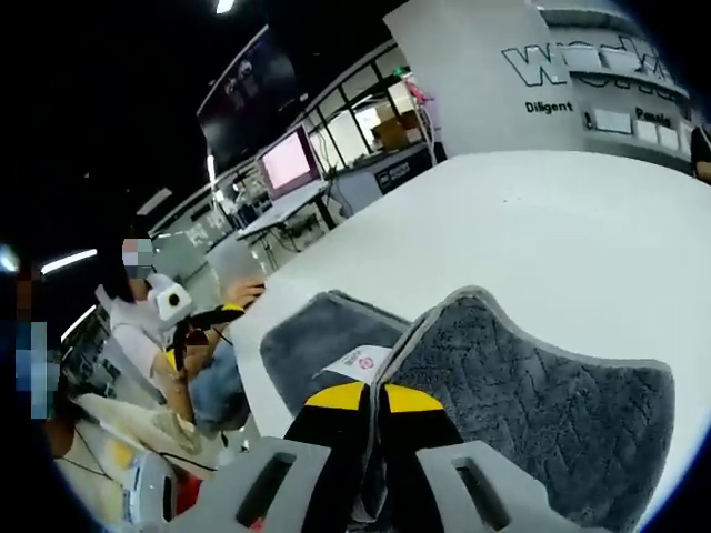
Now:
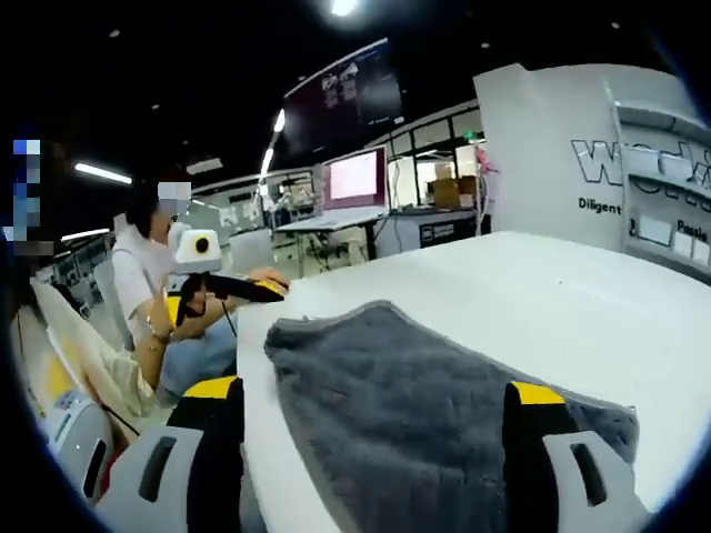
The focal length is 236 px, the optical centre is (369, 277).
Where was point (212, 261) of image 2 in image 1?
[187, 306]
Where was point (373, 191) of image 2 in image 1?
[307, 169]
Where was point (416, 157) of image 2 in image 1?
[352, 108]
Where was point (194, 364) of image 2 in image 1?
[214, 389]
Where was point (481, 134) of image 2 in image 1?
[408, 68]
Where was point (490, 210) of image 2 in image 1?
[438, 138]
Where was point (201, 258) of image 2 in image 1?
[178, 308]
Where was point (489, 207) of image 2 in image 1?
[436, 135]
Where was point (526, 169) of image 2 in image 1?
[462, 88]
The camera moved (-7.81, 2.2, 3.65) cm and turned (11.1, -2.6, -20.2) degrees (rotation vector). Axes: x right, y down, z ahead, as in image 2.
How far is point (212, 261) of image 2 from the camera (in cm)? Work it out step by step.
Match in image 1: (187, 306)
Lens distortion: too large to triangulate
Depth by eye ≈ 29.8 cm
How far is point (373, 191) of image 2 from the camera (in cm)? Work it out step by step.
Match in image 1: (307, 169)
Lens distortion: too large to triangulate
Depth by eye ≈ 78.8 cm
